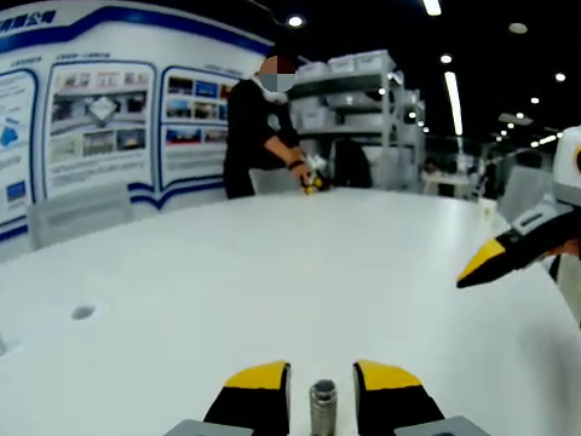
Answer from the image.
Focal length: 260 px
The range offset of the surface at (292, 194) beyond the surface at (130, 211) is 520 millimetres.
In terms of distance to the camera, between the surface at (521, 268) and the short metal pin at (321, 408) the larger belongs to the surface at (521, 268).
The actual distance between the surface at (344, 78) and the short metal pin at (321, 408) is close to 2586 millimetres.
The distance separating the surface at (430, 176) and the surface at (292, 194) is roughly 4327 millimetres.
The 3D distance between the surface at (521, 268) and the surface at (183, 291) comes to 394 millimetres.
